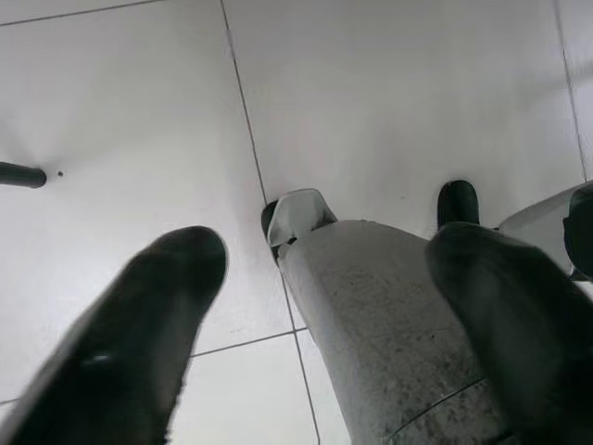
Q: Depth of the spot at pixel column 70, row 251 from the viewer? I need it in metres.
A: Roughly 0.56 metres.
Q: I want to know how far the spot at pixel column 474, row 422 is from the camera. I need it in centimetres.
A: Roughly 8 centimetres.
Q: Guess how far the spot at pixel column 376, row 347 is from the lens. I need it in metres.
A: Roughly 0.10 metres.
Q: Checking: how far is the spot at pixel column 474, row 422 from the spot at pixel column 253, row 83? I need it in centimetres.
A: Roughly 56 centimetres.
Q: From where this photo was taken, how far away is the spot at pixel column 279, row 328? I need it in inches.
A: Roughly 23 inches.
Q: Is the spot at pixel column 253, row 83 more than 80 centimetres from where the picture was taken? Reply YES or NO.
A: NO.
